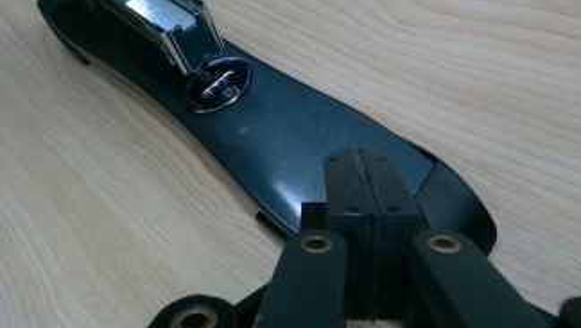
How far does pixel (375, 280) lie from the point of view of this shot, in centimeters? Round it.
Maybe 8 cm.

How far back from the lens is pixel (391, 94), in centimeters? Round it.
15 cm from the camera.

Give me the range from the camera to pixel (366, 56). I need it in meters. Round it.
Approximately 0.16 m.

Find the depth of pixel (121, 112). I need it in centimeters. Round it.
18 cm, roughly.

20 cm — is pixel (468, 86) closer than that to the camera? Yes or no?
Yes.

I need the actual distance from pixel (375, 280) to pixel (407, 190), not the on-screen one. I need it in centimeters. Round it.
About 2 cm, straight-line.

